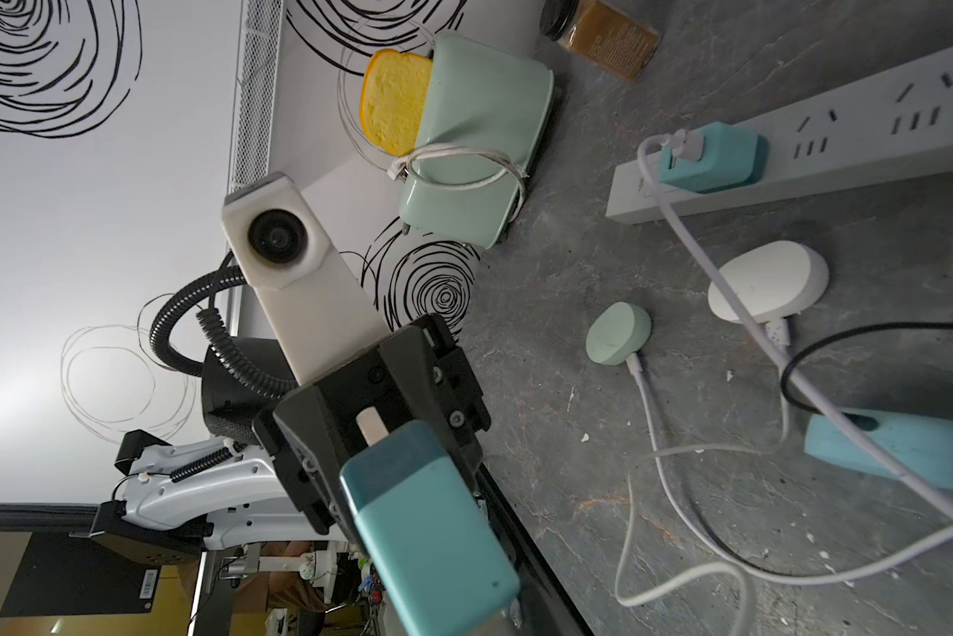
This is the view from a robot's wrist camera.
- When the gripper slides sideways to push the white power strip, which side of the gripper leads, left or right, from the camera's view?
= right
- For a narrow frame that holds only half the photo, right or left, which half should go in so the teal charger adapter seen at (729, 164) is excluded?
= left
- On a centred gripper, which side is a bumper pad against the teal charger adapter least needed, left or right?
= left
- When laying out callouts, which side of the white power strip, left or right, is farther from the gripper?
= right
